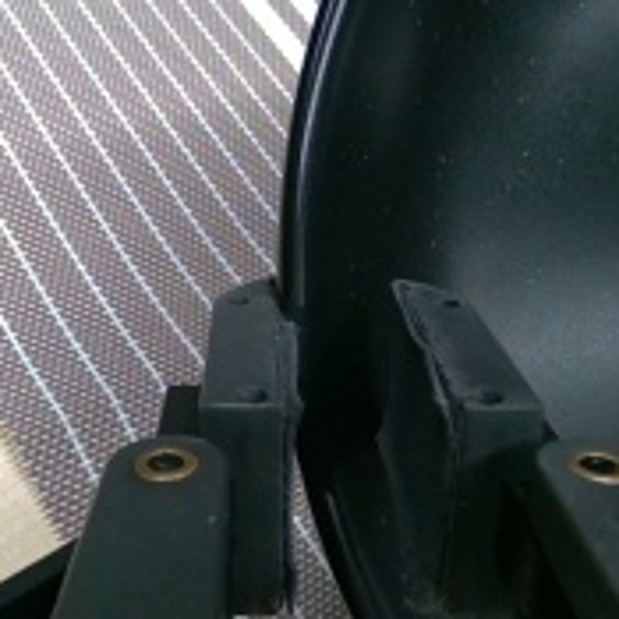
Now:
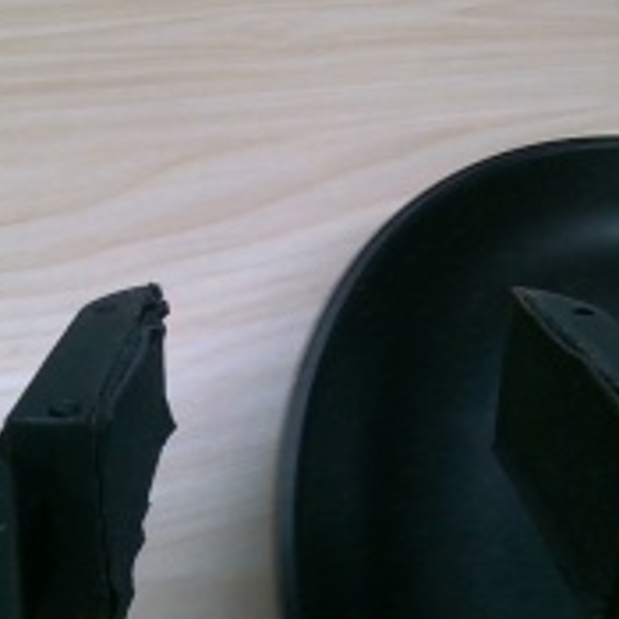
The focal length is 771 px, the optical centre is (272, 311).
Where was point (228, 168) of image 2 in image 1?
out of view
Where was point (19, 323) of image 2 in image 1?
out of view
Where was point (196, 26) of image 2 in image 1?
out of view
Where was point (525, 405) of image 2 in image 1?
on the gripper
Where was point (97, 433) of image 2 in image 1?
on the gripper
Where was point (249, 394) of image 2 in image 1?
out of view
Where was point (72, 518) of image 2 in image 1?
on the gripper
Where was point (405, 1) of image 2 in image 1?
out of view
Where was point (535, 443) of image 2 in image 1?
on the gripper
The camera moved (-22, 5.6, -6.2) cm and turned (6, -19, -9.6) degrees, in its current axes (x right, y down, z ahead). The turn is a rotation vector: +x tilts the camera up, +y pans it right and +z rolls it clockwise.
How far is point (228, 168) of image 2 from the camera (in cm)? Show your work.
In image 1: out of view, so can't triangulate
Depth by eye ≈ 21.8 cm
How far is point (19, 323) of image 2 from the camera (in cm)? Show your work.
In image 1: out of view, so can't triangulate
Depth by eye ≈ 18.0 cm
